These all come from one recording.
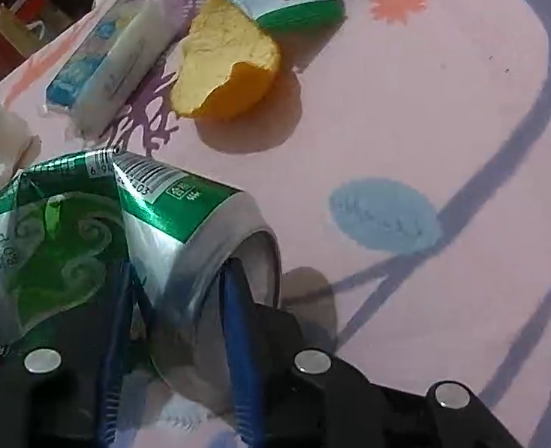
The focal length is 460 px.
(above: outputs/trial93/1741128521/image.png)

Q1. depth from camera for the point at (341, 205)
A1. 17.4 cm

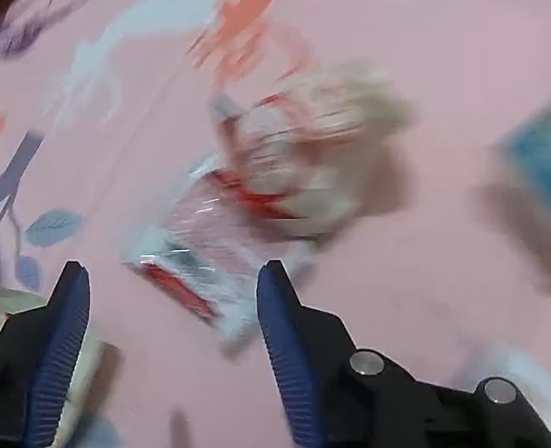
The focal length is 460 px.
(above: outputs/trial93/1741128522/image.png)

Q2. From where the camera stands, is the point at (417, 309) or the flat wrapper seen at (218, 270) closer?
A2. the point at (417, 309)

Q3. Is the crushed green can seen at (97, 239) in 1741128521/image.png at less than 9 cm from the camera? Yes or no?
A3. no

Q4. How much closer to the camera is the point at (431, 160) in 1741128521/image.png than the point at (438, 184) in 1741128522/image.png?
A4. 5.4 cm

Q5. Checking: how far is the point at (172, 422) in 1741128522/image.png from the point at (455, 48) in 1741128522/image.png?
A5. 25.2 cm

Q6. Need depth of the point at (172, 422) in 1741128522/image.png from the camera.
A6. 19.5 cm

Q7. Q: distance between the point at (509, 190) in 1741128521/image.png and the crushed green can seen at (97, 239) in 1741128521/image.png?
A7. 13.1 cm

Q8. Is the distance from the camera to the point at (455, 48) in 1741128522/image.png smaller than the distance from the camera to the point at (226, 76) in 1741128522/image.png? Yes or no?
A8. yes

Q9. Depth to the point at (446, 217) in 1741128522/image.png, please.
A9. 20.6 cm

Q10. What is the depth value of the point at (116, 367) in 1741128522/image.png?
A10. 21.4 cm

